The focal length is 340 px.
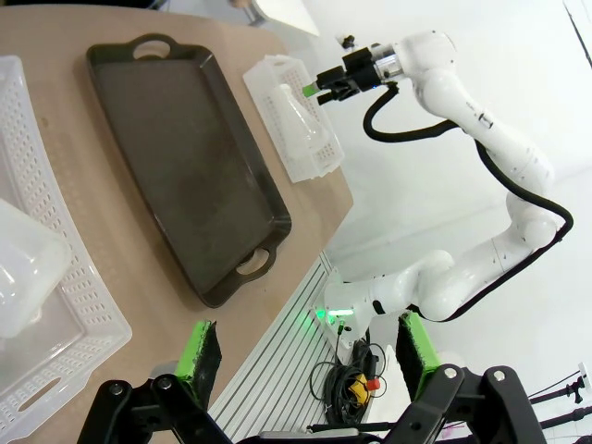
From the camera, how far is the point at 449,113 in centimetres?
58.1

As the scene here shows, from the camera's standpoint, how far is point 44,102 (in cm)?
29.3

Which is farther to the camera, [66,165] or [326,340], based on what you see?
[326,340]

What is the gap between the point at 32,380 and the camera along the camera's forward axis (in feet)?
0.686

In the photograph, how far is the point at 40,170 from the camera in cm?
22.8

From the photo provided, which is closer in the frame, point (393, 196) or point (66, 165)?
point (66, 165)

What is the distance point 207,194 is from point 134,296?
0.679ft

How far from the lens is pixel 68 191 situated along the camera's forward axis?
309mm

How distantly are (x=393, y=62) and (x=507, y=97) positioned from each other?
1045 millimetres

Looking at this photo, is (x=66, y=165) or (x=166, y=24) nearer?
(x=66, y=165)

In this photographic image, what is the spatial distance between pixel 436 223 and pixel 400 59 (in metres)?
1.212

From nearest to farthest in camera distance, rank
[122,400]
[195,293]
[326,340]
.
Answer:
[122,400] → [195,293] → [326,340]

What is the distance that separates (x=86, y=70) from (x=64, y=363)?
35.7 centimetres

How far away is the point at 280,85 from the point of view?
664 millimetres

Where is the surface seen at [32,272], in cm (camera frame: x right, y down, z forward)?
(-18.6, 3.3, 18.4)

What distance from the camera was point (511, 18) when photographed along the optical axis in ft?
3.555

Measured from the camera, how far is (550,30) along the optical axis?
3.328 feet

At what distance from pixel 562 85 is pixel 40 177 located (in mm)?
1820

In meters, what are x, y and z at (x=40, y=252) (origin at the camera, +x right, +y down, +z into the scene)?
(-0.187, 0.019, 0.195)

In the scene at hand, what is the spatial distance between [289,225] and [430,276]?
1.505 feet

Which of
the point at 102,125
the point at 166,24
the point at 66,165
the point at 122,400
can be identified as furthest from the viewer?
the point at 166,24

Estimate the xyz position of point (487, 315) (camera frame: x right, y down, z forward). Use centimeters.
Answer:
(100.8, 46.9, 152.0)

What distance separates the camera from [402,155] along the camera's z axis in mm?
1587
